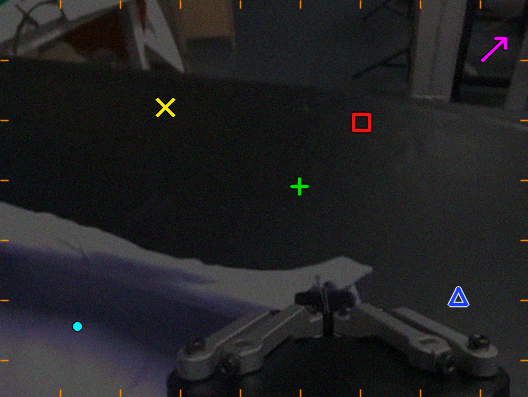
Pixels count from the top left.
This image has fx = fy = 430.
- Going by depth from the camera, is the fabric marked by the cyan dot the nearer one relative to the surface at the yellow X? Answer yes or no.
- Yes.
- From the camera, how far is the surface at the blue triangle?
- 30.6cm.
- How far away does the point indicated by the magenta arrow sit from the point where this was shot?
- 270.1cm.
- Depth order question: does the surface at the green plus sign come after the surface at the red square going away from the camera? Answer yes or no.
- No.
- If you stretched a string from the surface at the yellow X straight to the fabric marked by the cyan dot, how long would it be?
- 32.4cm.
